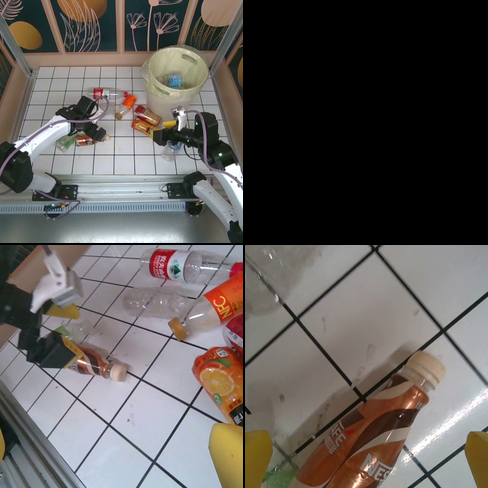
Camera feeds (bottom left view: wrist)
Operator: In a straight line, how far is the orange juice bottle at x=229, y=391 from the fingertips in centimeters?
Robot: Roughly 24.0 cm.
